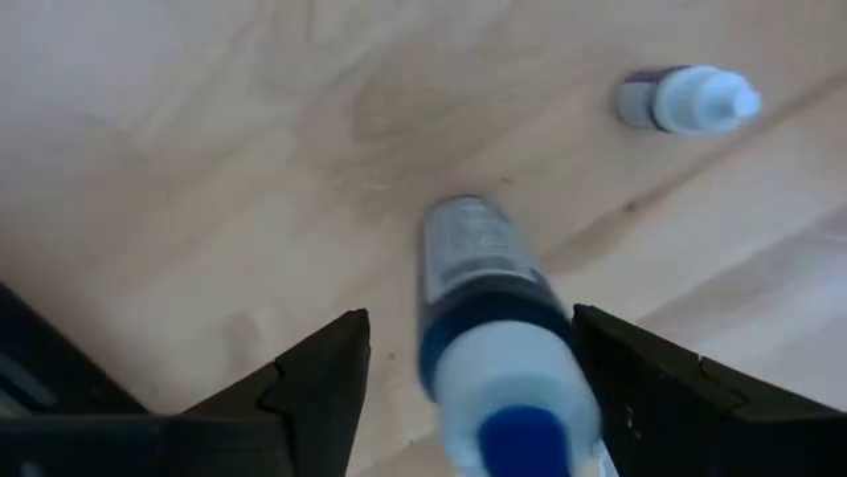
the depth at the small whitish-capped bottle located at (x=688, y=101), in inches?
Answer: about 4.4 inches
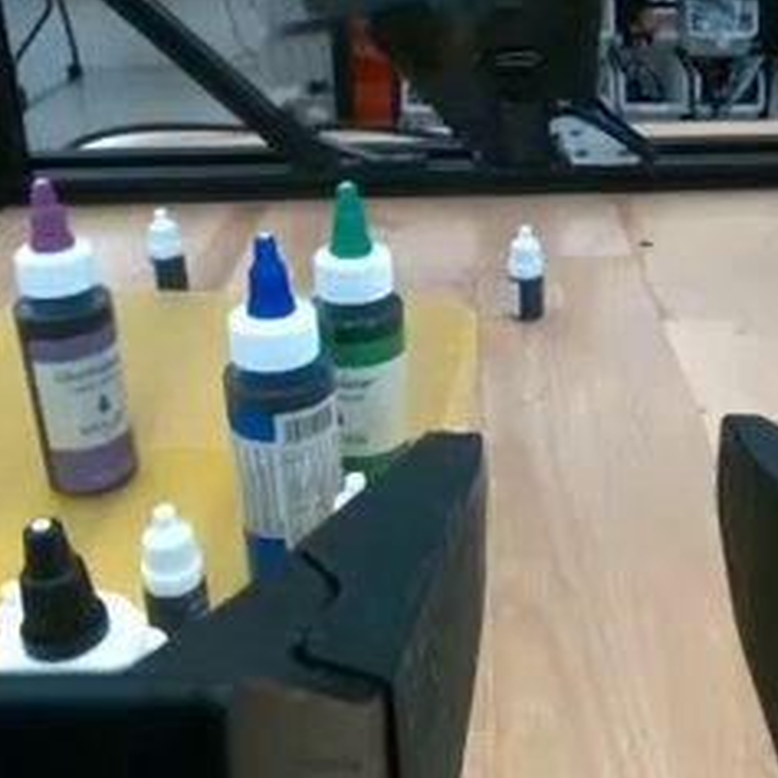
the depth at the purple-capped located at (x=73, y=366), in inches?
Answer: about 15.0 inches
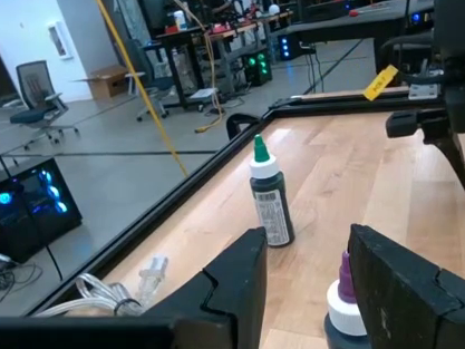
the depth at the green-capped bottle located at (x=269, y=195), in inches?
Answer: about 14.1 inches
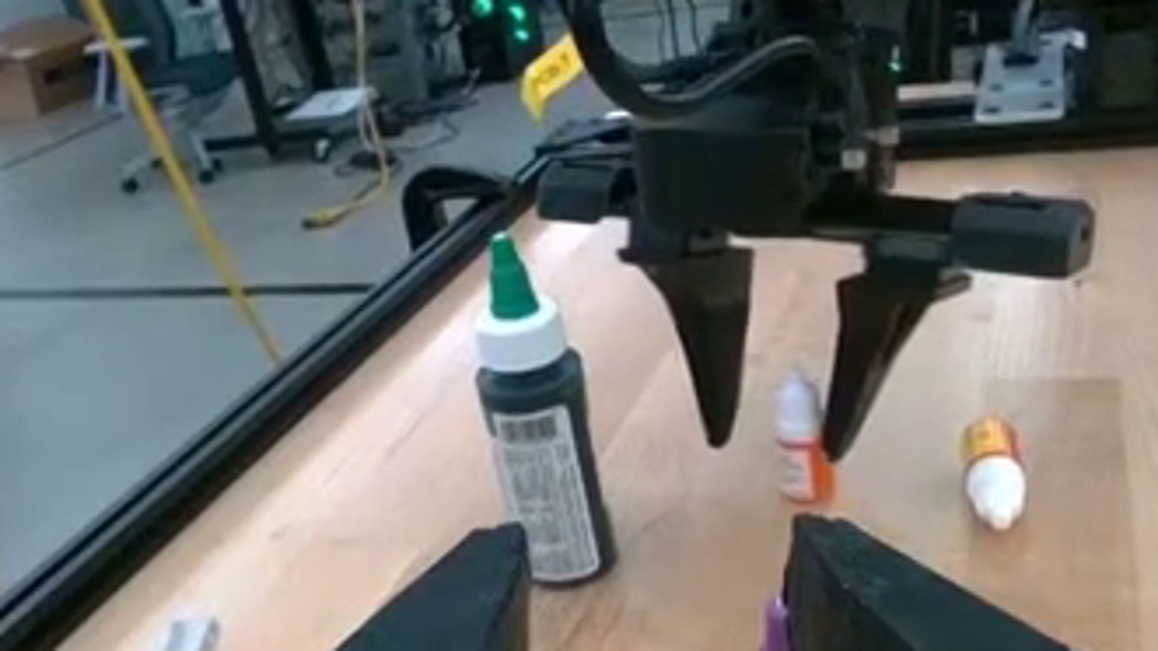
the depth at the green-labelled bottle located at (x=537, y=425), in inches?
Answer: about 14.1 inches
